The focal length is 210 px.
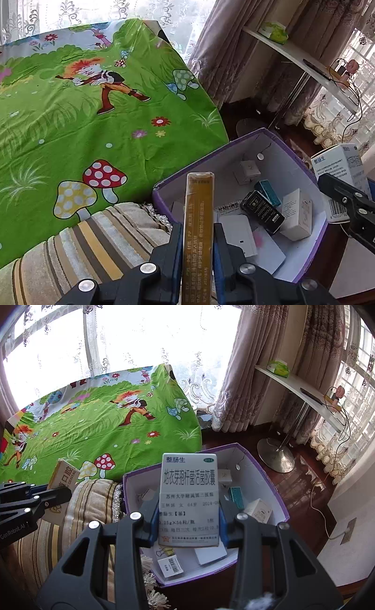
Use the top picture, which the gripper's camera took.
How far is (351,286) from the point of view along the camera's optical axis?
614 millimetres

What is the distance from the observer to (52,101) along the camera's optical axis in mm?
345

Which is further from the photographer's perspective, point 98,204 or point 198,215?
point 98,204

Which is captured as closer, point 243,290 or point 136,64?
point 243,290

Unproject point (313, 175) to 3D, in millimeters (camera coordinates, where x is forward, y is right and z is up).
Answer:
(386, 275, -45)

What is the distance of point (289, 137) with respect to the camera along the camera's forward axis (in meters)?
1.721

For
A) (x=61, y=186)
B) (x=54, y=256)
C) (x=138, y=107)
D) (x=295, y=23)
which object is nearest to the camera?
(x=54, y=256)

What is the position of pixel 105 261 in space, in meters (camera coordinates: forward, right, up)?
(0.142, -0.069, -0.087)

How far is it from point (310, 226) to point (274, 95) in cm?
144.6

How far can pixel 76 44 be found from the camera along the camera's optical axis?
50.3 cm

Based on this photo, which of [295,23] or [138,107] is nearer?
[138,107]

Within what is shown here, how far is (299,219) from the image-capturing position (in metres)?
0.342

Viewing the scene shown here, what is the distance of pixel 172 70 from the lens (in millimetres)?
439

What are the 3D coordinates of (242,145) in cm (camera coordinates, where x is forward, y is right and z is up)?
(43.0, 11.9, 1.5)

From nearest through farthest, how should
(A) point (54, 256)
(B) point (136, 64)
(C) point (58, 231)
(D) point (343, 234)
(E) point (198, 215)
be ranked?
(E) point (198, 215), (A) point (54, 256), (C) point (58, 231), (B) point (136, 64), (D) point (343, 234)

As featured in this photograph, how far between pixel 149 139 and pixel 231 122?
1229 millimetres

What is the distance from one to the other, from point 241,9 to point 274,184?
813 mm

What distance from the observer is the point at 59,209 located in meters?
0.222

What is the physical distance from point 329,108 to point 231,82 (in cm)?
85.1

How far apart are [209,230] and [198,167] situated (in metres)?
0.243

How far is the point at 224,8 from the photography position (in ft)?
2.549

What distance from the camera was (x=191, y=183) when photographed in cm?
11.0

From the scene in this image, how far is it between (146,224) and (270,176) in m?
0.364
